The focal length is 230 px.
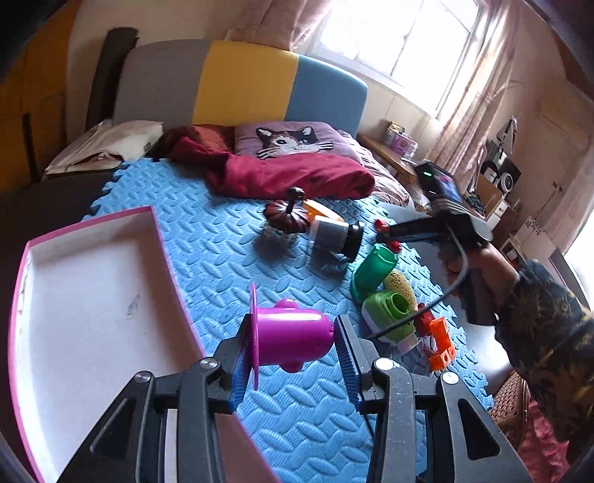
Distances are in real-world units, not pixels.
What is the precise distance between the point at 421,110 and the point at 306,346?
180.9 cm

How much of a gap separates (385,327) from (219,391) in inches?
7.74

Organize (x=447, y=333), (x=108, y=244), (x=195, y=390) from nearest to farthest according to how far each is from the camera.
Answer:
(x=195, y=390), (x=108, y=244), (x=447, y=333)

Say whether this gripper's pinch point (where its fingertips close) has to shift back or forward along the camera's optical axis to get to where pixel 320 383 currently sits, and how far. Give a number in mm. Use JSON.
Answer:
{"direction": "forward", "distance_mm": 52}

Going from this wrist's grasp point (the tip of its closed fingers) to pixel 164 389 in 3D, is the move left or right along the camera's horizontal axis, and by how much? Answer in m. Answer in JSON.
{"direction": "left", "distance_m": 0.046}

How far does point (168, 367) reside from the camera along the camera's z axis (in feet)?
0.484

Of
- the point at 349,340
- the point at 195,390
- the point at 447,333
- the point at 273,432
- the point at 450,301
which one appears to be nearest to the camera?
the point at 195,390

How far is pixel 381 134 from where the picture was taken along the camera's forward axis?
128.2 centimetres

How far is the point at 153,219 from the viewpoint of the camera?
216 mm

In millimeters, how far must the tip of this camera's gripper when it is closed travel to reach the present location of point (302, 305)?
108

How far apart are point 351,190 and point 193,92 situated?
2.474 ft

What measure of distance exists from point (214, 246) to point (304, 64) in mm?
922

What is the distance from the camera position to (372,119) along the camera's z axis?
1.197 metres

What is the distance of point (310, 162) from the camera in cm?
42.0

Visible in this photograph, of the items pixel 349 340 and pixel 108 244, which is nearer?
pixel 349 340

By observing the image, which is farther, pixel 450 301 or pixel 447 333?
pixel 450 301

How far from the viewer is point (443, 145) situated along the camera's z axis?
1286 millimetres

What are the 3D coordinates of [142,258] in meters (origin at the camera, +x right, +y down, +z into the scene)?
(-0.164, -0.002, 0.205)

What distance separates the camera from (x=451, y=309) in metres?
0.323

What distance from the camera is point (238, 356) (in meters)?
0.079

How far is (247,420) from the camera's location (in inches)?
5.58

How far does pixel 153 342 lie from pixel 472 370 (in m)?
0.411

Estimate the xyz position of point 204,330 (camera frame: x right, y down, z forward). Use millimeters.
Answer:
(-80, 63, 185)

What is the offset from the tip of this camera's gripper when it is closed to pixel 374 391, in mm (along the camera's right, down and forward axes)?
(27, 10, -66)

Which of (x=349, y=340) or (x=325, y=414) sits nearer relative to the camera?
(x=349, y=340)

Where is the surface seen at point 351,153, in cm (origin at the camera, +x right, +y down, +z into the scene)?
(17.6, -33.1, 64.2)
